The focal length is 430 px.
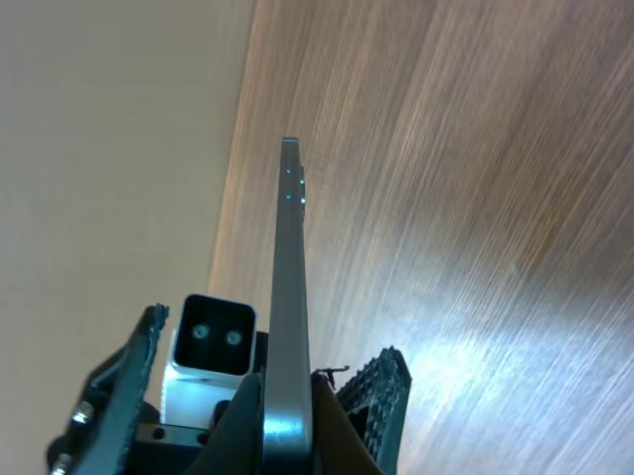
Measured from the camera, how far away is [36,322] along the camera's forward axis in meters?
0.483

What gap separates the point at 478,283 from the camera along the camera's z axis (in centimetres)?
37.0

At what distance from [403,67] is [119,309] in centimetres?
46.0

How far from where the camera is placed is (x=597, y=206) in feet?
0.997

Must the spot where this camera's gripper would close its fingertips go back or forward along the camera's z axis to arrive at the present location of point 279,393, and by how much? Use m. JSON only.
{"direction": "back", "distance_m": 0.026}

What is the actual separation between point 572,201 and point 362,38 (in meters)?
0.233

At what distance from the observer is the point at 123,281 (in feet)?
1.793

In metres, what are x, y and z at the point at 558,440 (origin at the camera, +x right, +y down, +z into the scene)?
(0.188, 0.159, 0.347)

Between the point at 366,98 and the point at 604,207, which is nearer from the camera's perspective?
the point at 604,207

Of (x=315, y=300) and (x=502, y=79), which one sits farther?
(x=315, y=300)

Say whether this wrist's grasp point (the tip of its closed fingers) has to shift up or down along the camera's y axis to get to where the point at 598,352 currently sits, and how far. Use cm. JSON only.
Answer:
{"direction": "down", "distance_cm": 4.8}

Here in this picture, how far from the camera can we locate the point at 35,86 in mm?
374

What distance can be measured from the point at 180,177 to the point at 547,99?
0.404 meters

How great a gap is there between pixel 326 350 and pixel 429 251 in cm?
18.9

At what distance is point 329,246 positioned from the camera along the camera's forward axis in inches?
18.93

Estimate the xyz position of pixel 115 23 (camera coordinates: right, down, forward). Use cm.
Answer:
(-19.5, -20.8, 39.8)

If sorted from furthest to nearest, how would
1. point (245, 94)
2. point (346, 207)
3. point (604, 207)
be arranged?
point (245, 94)
point (346, 207)
point (604, 207)

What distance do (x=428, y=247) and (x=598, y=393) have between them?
0.164 m

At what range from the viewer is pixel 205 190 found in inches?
22.65

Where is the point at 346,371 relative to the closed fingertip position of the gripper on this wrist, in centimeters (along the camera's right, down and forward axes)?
(4.0, 11.8, 39.8)

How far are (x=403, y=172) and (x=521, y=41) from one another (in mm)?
135

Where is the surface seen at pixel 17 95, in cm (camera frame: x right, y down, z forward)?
(-27.2, -12.9, 36.8)

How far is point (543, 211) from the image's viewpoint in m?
0.327

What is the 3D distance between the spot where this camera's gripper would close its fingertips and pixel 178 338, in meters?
0.140

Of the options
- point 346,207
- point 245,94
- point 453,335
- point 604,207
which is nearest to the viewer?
point 604,207

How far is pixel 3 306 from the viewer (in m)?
0.446

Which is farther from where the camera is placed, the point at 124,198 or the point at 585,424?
the point at 124,198
